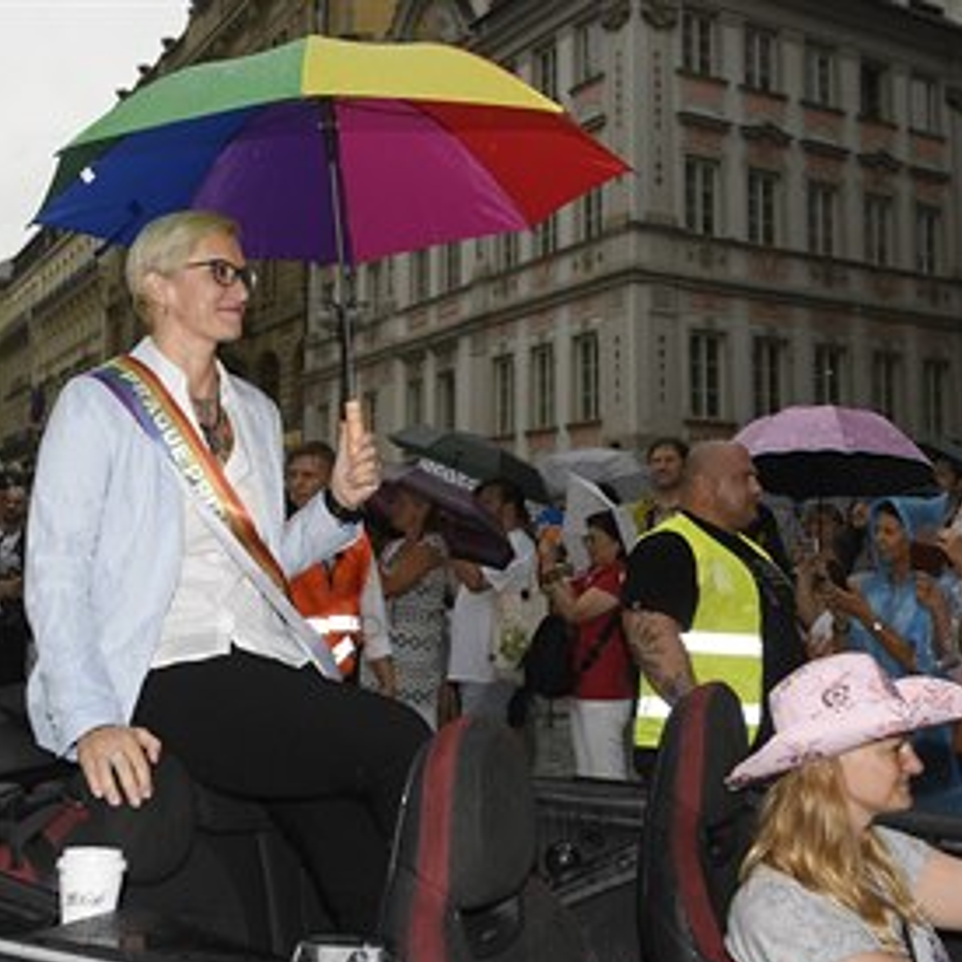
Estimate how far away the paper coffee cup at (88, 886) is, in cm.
219.3
